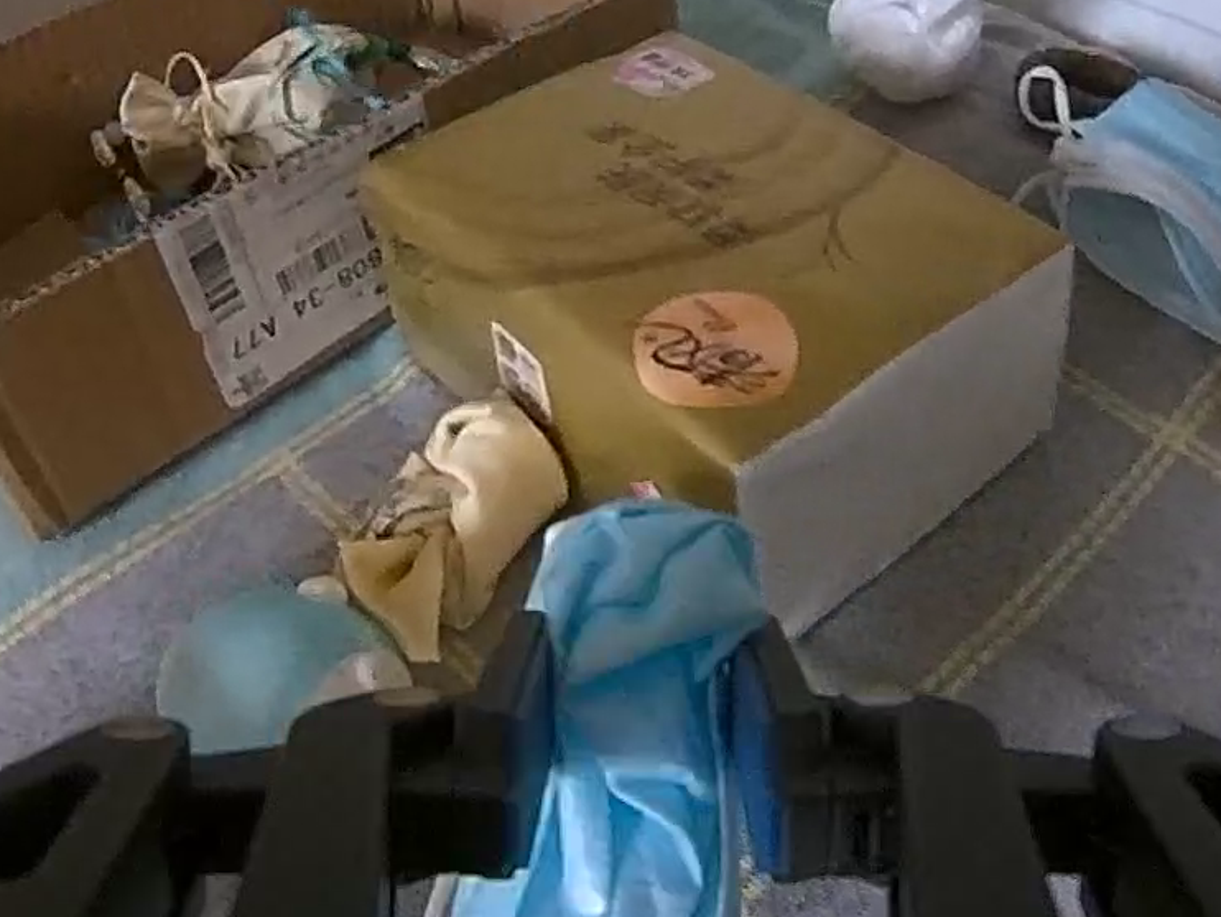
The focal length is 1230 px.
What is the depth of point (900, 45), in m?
0.364
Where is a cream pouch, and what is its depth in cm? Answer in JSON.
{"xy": [463, 521], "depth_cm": 24.1}
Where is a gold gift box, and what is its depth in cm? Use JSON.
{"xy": [710, 282], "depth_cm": 23.4}
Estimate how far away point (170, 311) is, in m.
0.267
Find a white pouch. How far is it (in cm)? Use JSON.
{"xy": [900, 12], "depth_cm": 36.7}
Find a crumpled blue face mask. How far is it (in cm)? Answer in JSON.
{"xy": [636, 759], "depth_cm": 12.7}
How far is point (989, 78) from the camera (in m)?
0.383
